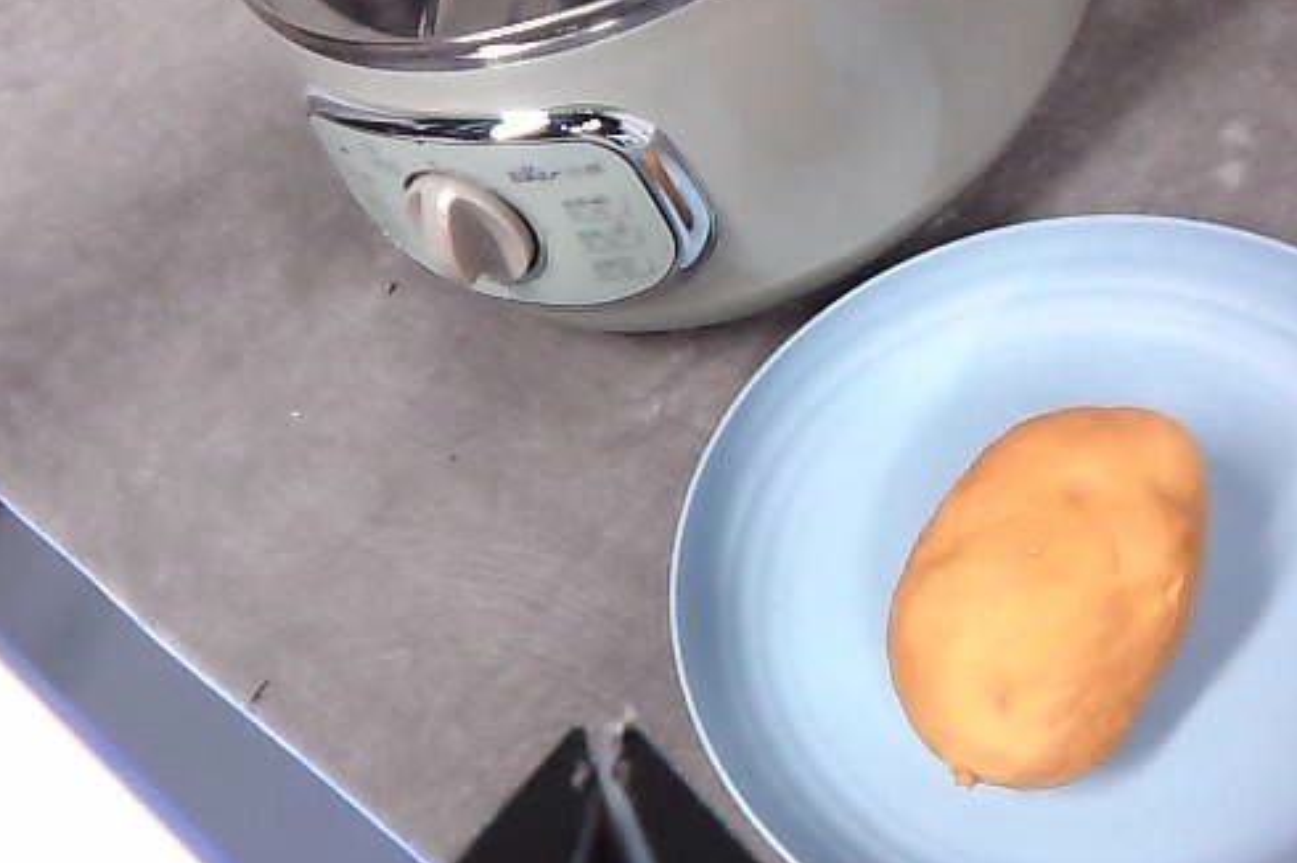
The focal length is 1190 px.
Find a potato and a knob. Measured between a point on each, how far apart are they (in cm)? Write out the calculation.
Potato: at (1044, 596), depth: about 25.6 cm
Knob: at (472, 234), depth: about 32.1 cm
Difference in the image plane: about 16.0 cm
Depth difference = 32.1 - 25.6 = 6.5 cm
Total distance = sqrt(difference in the image plane^2 + depth difference^2) = sqrt(16.0^2 + 6.5^2) = 17.3 cm
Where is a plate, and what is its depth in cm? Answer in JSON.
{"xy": [1255, 829], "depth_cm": 27.3}
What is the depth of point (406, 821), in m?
0.357
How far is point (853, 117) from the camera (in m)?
0.303
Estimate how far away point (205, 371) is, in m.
0.469
